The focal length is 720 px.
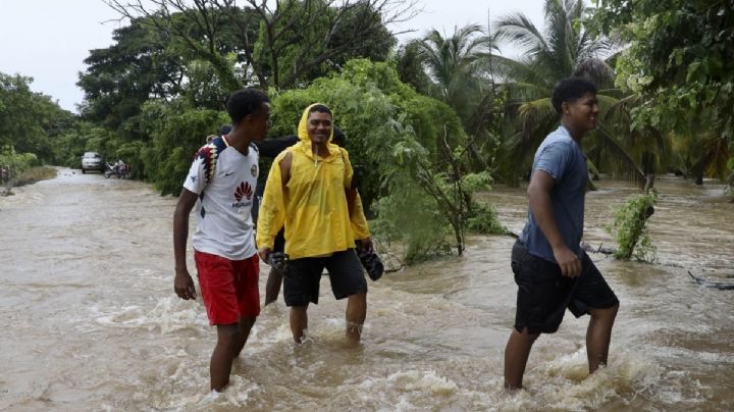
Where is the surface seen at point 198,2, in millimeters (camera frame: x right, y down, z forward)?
(-4947, -5963, 21172)

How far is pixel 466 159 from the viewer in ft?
37.2

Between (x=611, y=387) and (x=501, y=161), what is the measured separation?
24755 millimetres

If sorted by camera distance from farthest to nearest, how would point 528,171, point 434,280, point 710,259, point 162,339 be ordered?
1. point 528,171
2. point 710,259
3. point 434,280
4. point 162,339

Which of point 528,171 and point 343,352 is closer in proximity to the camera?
point 343,352

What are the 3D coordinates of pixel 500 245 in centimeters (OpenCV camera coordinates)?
(194, 57, 1055)

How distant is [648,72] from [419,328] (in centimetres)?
288

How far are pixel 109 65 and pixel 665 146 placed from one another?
35.9 metres

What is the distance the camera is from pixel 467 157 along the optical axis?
469 inches

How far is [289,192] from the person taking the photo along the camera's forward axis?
5.03m

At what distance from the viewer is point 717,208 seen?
2158cm

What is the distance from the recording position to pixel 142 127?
134ft

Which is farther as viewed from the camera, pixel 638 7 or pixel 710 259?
pixel 710 259

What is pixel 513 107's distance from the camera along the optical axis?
29.6 metres

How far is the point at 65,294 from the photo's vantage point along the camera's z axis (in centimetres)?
789

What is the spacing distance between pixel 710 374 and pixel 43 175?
48.7 metres

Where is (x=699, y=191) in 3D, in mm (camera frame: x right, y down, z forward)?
(14578, -647, 31625)

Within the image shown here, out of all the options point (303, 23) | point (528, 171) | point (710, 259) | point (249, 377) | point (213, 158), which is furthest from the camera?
point (528, 171)

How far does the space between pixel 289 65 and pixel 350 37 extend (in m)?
2.32

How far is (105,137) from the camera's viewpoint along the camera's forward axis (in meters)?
51.1

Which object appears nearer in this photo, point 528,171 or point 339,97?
point 339,97

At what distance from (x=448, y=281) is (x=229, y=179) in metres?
4.56

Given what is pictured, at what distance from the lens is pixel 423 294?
301 inches
